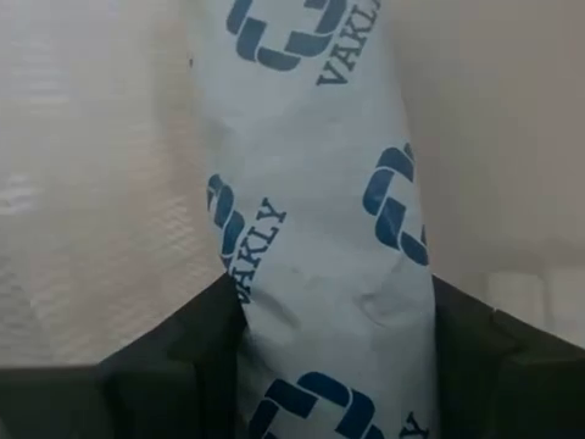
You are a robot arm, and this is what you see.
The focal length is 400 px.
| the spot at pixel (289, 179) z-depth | 8.0 centimeters |
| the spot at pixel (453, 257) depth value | 19.3 centimeters |
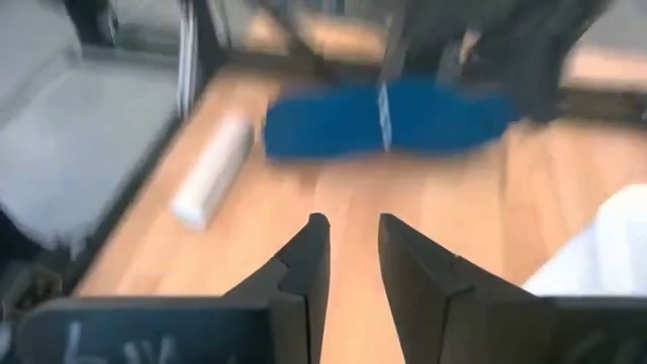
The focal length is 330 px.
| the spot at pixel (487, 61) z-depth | 25.8 centimeters |
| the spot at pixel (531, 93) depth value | 24.7 centimeters |
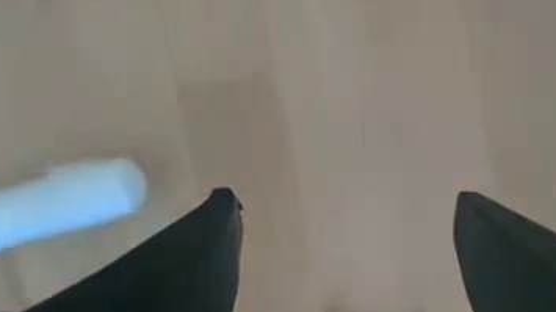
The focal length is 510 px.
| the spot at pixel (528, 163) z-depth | 24.7 centimeters |
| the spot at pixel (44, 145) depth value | 24.9 centimeters |
